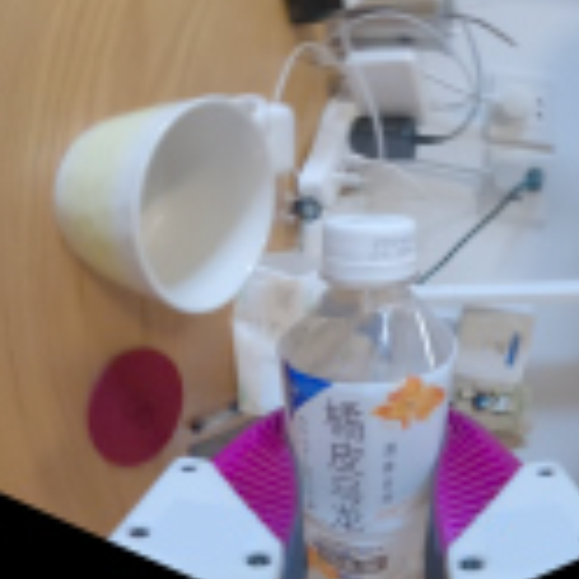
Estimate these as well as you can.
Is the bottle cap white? Yes, it is white.
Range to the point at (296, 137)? 35.8 cm or so.
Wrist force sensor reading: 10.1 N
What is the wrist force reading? 10.1 N
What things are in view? A bottle, a cup, a round dark red disc, a gripper, cables and a plug are in view.
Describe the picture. A gripper with magenta fingers holds a labelled plastic bottle near a wooden surface with a cup and a dark red disc on it.
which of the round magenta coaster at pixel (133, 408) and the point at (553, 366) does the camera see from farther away That would be the point at (553, 366).
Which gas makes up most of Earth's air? Nitrogen
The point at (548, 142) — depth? 36.8 cm, roughly.
